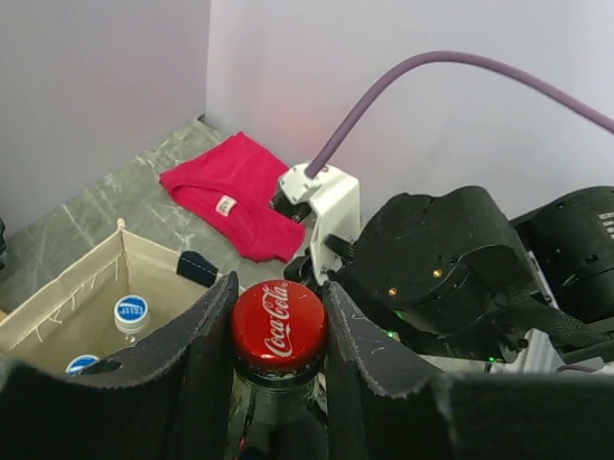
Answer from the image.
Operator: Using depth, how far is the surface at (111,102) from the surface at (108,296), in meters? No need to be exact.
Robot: 0.39
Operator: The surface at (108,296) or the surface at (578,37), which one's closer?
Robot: surface at (108,296)
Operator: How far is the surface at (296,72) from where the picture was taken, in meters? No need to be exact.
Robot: 0.76
